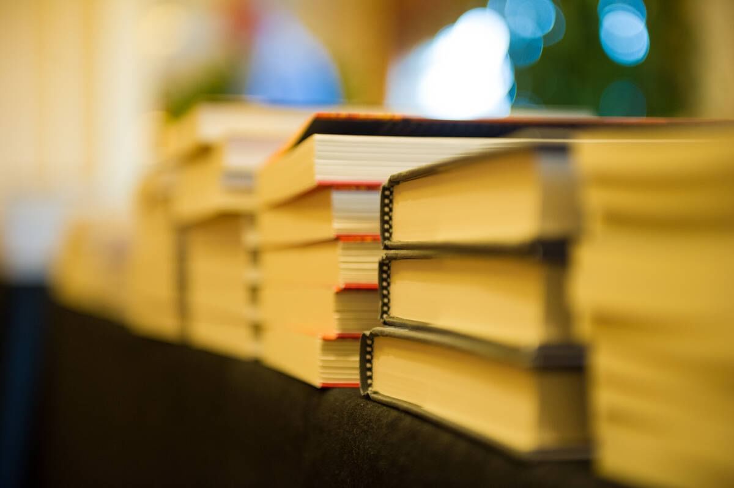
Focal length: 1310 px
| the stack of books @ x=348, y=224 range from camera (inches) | 34.8 |
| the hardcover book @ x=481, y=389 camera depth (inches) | 27.0 |
